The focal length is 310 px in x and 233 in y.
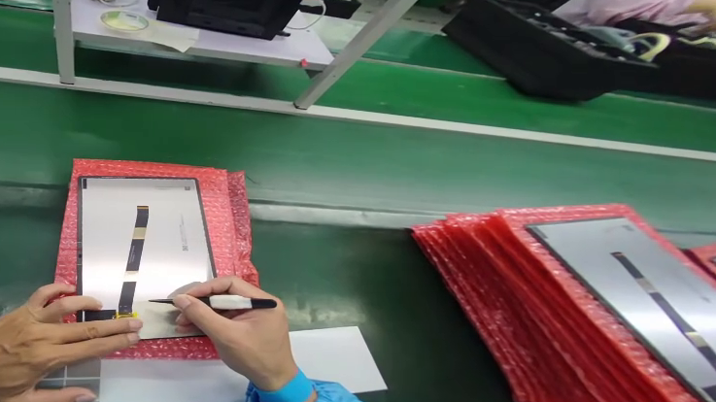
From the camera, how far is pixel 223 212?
0.374 metres

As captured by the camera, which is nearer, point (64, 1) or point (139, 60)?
point (64, 1)

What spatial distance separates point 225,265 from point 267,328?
108 millimetres

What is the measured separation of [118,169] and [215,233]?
0.158 m

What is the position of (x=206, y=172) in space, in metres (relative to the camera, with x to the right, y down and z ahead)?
(-0.159, -0.053, 0.391)

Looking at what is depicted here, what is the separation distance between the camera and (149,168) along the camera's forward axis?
339 mm

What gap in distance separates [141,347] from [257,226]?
0.272 m

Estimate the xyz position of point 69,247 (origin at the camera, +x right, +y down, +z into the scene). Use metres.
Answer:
(-0.254, 0.062, 0.232)

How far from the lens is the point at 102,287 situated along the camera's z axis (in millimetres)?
235

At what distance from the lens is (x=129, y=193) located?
0.987ft

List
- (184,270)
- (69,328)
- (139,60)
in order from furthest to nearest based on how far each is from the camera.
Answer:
(139,60)
(184,270)
(69,328)

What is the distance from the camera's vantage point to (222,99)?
607mm

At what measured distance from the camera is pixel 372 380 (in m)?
0.431

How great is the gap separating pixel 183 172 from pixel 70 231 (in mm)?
176

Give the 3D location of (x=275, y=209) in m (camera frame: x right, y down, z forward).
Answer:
(-0.095, 0.015, 0.495)

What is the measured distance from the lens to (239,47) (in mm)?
563

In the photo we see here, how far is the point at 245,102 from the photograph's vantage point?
644 mm

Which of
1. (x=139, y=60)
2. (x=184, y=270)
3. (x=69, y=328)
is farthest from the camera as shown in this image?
(x=139, y=60)

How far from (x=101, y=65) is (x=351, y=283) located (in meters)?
0.836

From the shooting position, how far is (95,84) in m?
0.442

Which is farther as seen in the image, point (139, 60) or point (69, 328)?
point (139, 60)

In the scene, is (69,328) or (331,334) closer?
(69,328)

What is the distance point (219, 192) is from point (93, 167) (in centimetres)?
16.5
